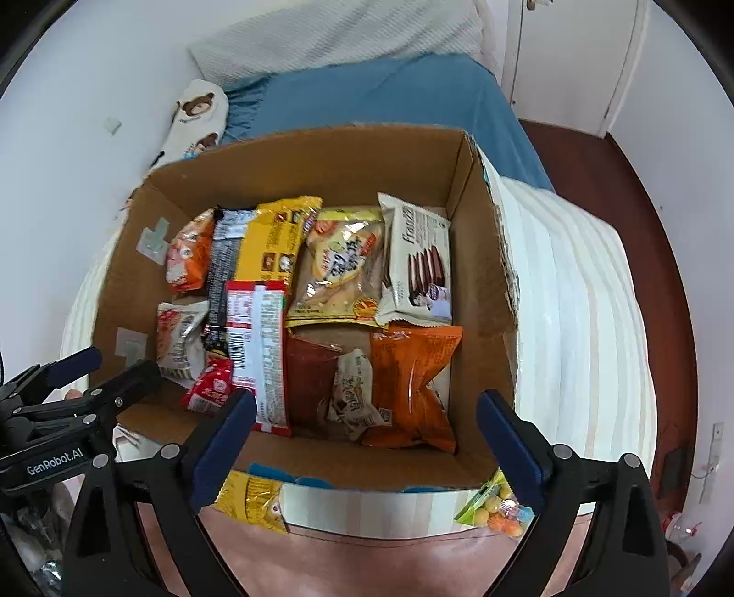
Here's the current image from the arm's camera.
Check: the spot at <319, 246> nearer than 10 centimetres to camera? Format: JSON
=> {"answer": false}
At which pixel can you see a cardboard box, and how far away, in centimetres? Format: JSON
=> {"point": [321, 152], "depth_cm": 20.4}
Locate a yellow packet with one point. Format: JSON
=> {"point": [250, 498]}
Camera-to-striped white blanket seen at <574, 299> range? (in centimetres) Format: JSON
=> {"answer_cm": 21.1}
Locate an orange bag and estimate the distance from the camera (centimetres). Format: JSON
=> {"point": [413, 381], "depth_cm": 20.1}
